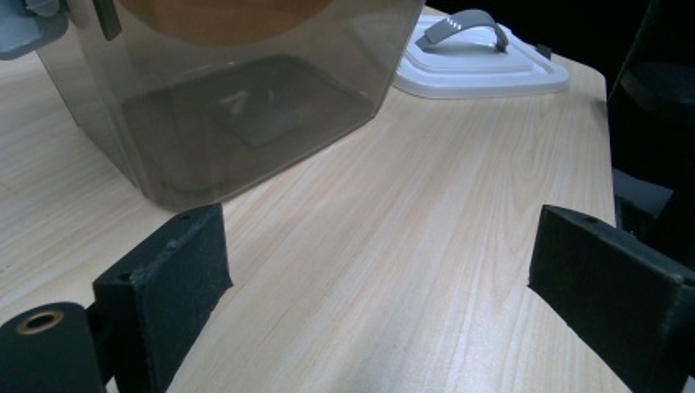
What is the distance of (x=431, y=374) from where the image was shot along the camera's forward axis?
16.2 cm

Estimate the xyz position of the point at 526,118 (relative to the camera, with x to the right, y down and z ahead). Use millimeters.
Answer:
(174, -76, 343)

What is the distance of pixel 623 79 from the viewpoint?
36.3 cm

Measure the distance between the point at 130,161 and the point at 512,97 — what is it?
0.351 meters

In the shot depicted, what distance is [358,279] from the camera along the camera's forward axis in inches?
7.47

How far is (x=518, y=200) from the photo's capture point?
0.257m

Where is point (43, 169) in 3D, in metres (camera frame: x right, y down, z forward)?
(-0.174, -0.016, 0.202)

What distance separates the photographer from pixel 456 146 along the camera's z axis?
11.40 inches

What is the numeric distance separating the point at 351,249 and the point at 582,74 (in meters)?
0.429

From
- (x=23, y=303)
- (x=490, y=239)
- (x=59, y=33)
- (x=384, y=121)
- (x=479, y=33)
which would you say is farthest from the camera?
(x=479, y=33)

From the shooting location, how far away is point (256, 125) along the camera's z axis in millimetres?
186

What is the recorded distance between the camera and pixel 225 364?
0.491 feet

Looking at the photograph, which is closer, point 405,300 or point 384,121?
point 405,300

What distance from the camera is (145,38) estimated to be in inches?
4.71

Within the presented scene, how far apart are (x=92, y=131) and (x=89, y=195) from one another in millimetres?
37

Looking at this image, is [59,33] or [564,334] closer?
[59,33]

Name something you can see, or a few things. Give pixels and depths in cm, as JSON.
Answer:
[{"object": "grey handle", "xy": [466, 27], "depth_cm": 37.6}]

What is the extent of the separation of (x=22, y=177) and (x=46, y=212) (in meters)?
0.032
